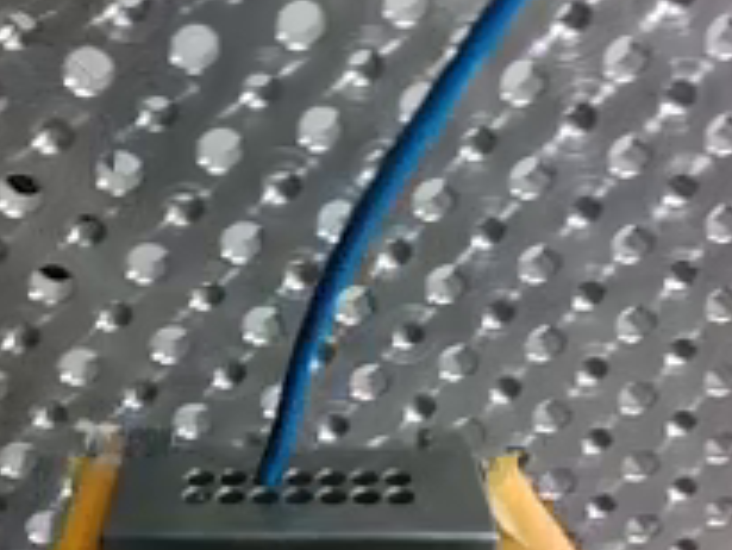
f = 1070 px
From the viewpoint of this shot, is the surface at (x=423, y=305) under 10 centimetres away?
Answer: No.
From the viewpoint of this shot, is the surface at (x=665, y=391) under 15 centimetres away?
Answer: No.
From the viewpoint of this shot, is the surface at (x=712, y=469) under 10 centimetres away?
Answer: No.
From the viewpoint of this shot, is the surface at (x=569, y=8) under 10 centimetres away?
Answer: No.
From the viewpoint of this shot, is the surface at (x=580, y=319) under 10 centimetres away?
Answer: No.
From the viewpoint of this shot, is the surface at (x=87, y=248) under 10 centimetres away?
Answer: No.
